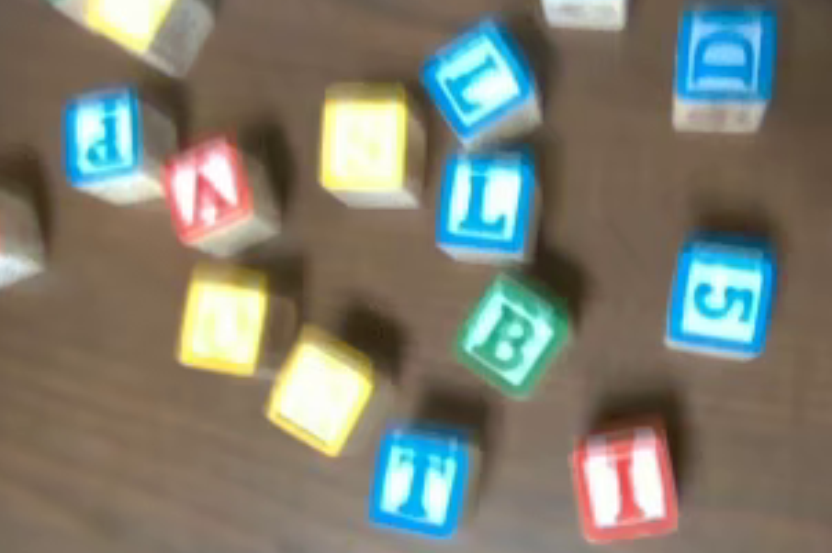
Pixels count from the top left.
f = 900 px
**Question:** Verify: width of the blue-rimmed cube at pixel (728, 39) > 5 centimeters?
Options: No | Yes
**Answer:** No

